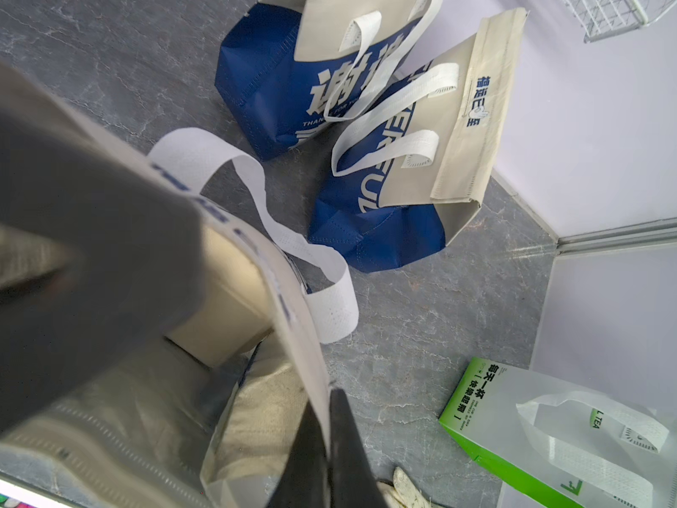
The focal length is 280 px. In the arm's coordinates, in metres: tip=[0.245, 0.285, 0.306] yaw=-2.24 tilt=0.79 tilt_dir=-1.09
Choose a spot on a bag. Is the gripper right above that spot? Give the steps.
Bag: at (402, 193)
Going straight down, the gripper lands at: (235, 343)
Gap right in the picture ≈ 0.108 m
Gap up in the picture ≈ 0.128 m
Picture right, in the arm's axes = (cos(yaw), sin(yaw)) = (cos(-2.24), sin(-2.24)) = (-0.620, -0.784)
Picture up, in the arm's axes = (-sin(yaw), cos(yaw)) = (0.784, -0.620)
Move = gap right · picture right + gap up · picture up = 0.108 · (-0.620, -0.784) + 0.128 · (0.784, -0.620) = (0.033, -0.164) m
Target = tip + move = (0.245, 0.285) + (0.033, -0.164) = (0.278, 0.121) m
Distance to move = √(0.033² + (-0.164)²) = 0.167 m
Lined up (within 0.02 m)? 0.167 ≥ 0.02, so no
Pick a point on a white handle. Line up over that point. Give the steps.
White handle: at (613, 479)
Going straight down, the gripper lands at: (235, 343)
Gap right in the picture ≈ 0.359 m
Gap up in the picture ≈ -0.114 m
Picture right, in the arm's axes = (cos(yaw), sin(yaw)) = (cos(-2.24), sin(-2.24)) = (-0.620, -0.784)
Picture up, in the arm's axes = (-sin(yaw), cos(yaw)) = (0.784, -0.620)
Move = gap right · picture right + gap up · picture up = 0.359 · (-0.620, -0.784) + (-0.114) · (0.784, -0.620) = (-0.312, -0.211) m
Target = tip + move = (0.245, 0.285) + (-0.312, -0.211) = (-0.067, 0.074) m
Distance to move = √((-0.312)² + (-0.211)²) = 0.377 m
Lined up already (within 0.02 m)? 0.377 ≥ 0.02, so no
